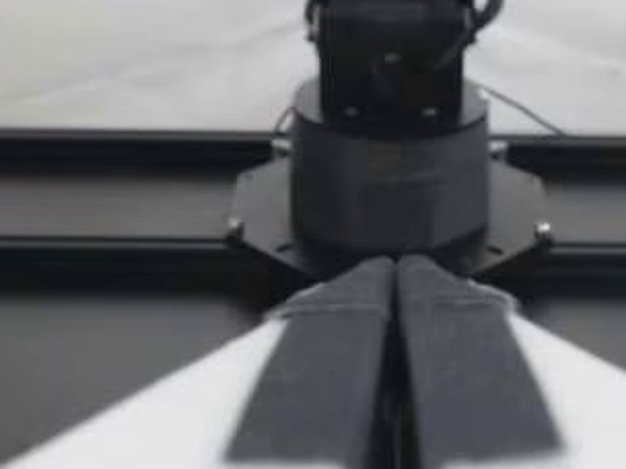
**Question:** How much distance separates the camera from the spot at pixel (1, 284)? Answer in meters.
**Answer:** 0.736 meters

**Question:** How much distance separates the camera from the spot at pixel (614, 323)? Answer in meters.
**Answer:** 0.679 meters

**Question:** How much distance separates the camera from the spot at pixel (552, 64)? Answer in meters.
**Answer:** 0.893 meters

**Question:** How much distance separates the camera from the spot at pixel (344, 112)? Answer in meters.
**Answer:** 0.686 meters

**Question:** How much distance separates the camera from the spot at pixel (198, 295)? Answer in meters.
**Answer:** 0.720 meters

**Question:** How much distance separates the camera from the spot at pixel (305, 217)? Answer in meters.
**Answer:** 0.725 meters

